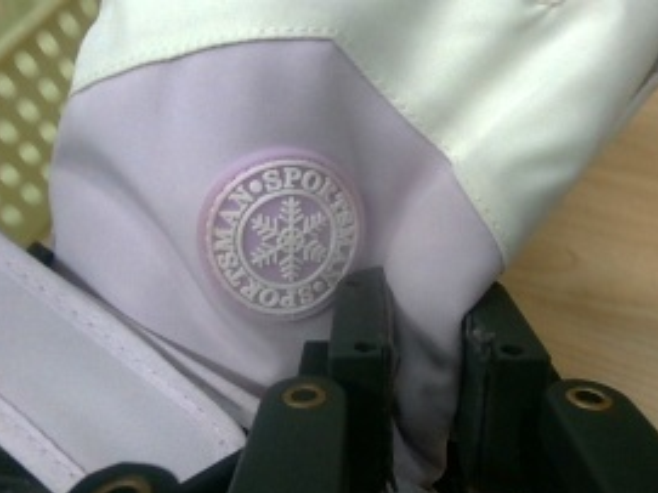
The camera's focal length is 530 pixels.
- In this photo, which edge of the glove at (394, 74) faces toward the round snowflake badge at (280, 239): left or right?
= left
- If an outpainting tool extended the scene outward past the round snowflake badge at (280, 239), away from the glove at (394, 74), which border would grow, right or left?
= left
